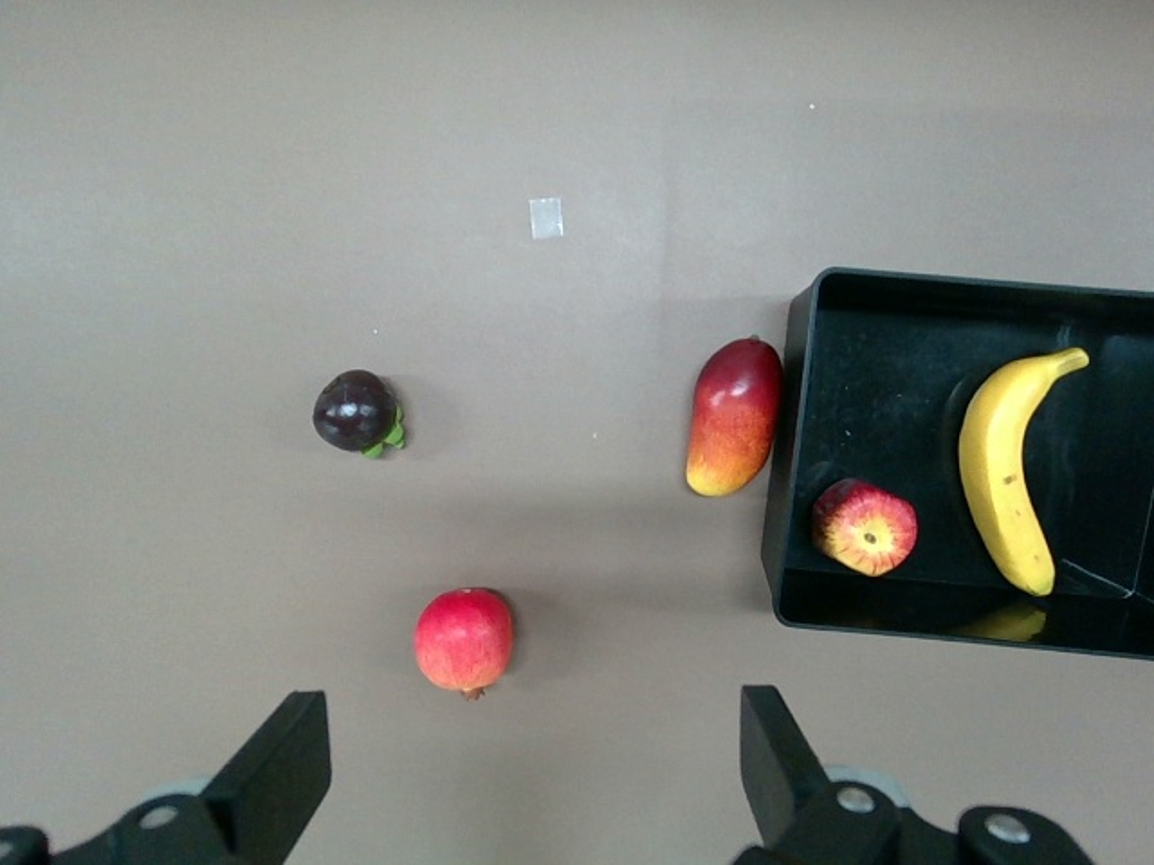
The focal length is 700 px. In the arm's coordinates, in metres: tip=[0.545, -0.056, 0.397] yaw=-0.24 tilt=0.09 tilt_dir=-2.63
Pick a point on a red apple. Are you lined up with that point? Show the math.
Red apple: at (862, 527)
Spot straight below the gripper: (602, 444)
Error right in the image ≈ 0.186 m
Error up in the image ≈ -0.050 m
Image right, in the arm's axes = (cos(yaw), sin(yaw)) = (cos(-0.24), sin(-0.24)) = (0.971, -0.238)
Image up, in the arm's axes = (-sin(yaw), cos(yaw)) = (0.238, 0.971)
Move = error right × image right + error up × image up = 0.186 × (0.971, -0.238) + (-0.050) × (0.238, 0.971) = (0.169, -0.093) m
New position = tip + move = (0.545, -0.056) + (0.169, -0.093) = (0.714, -0.149) m
Distance to move = √(0.169² + (-0.093)²) = 0.193 m
Lined up (within 0.02 m)? 0.193 ≥ 0.02, so no
